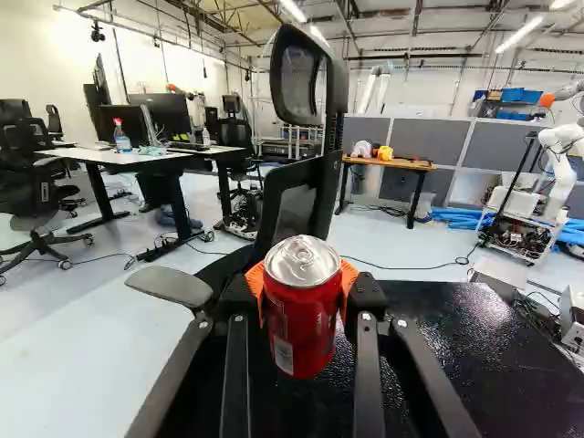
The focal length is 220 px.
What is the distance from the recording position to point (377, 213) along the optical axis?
9.858ft

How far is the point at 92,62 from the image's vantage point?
4607 mm

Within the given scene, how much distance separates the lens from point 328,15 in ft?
19.383

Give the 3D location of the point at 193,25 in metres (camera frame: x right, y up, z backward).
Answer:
(-3.118, 5.977, -6.140)

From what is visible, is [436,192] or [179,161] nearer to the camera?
[179,161]

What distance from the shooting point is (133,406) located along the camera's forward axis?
857 mm

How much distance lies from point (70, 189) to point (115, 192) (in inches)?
69.16

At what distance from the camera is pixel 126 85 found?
214.55 inches

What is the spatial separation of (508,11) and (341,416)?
893.1 cm

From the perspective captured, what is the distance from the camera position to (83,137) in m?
4.828

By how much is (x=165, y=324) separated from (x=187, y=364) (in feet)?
4.621

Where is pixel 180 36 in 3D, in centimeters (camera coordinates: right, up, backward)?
(-344.4, 554.5, -602.4)

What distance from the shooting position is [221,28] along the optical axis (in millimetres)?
6287

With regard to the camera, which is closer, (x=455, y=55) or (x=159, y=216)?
(x=159, y=216)

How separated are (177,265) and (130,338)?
0.654m

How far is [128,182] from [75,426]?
13.051 feet

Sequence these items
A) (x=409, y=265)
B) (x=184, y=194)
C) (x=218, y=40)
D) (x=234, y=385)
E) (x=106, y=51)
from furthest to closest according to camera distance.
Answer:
1. (x=218, y=40)
2. (x=106, y=51)
3. (x=184, y=194)
4. (x=409, y=265)
5. (x=234, y=385)

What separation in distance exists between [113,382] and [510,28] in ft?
31.170

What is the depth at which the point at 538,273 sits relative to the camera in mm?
1839

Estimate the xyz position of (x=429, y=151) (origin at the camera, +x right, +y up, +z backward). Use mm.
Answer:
(1506, 930, -2560)

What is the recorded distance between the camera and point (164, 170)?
58.88 inches

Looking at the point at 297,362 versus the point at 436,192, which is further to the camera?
the point at 436,192

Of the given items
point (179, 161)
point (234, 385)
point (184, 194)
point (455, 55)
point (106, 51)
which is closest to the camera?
point (234, 385)
